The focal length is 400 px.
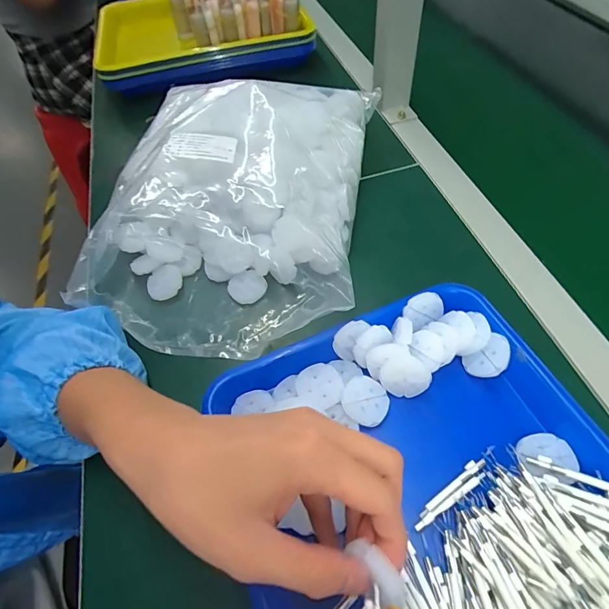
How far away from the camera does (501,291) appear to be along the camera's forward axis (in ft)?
1.339

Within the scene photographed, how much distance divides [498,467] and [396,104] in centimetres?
47.0

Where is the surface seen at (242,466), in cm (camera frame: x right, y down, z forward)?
(-3.0, 7.7, 19.2)

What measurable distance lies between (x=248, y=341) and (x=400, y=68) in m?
0.408

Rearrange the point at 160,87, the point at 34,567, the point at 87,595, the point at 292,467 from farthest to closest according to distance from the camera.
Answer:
the point at 160,87, the point at 34,567, the point at 87,595, the point at 292,467

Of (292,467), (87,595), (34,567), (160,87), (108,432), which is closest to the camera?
(292,467)

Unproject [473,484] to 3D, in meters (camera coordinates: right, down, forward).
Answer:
(0.114, 0.122, 0.271)

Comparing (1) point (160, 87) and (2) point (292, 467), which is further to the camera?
(1) point (160, 87)

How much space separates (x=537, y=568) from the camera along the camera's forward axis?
23.1 centimetres

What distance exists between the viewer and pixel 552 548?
237 mm

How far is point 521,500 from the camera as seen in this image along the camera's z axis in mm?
256

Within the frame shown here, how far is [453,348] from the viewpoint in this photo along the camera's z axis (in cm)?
31.2

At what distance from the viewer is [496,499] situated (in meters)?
0.257

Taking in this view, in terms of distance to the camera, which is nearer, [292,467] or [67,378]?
[292,467]

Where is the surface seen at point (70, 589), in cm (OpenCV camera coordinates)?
(-21.4, 26.1, 36.8)

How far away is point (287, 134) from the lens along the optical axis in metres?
0.393

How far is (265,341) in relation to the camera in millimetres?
356

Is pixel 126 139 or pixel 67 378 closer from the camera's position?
pixel 67 378

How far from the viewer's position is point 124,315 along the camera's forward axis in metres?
0.390

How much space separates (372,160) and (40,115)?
1199 millimetres

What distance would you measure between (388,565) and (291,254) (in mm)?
265

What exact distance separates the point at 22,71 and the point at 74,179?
0.400 metres

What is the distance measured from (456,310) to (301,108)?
26.5 centimetres
